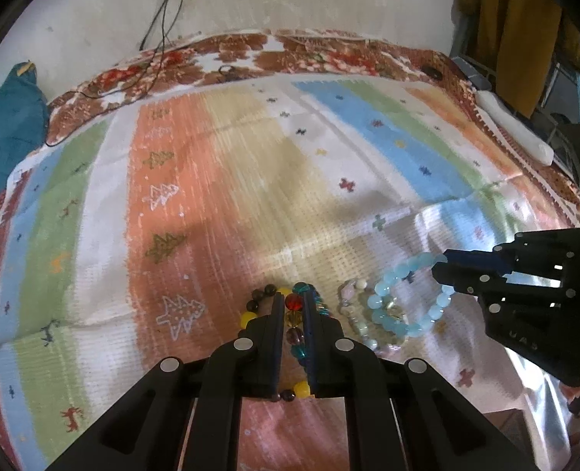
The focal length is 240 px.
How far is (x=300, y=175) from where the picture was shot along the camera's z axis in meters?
0.248

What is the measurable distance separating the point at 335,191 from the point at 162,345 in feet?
0.692

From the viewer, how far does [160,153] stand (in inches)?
10.26

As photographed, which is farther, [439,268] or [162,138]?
[162,138]

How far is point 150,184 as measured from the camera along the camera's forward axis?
0.229 meters

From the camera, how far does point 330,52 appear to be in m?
0.552

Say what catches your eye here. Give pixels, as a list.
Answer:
- aqua bead bracelet [400, 296]
- pale pearl-and-pastel bracelet [352, 315]
- multicolour bead bracelet [295, 319]

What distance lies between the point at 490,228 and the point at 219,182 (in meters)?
0.350

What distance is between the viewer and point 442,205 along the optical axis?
0.776 ft

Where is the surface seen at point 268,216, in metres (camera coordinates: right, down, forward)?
(-0.019, -0.017, 0.214)

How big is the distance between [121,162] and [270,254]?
0.244 metres

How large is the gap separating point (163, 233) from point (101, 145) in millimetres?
242

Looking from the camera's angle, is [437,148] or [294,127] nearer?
[294,127]

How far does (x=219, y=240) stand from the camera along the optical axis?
197 millimetres

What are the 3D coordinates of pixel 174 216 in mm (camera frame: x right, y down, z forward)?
(-112, -19, 210)

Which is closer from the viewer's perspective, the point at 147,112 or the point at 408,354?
the point at 408,354

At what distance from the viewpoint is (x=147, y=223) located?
20.1 centimetres

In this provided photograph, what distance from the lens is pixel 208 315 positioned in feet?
0.535
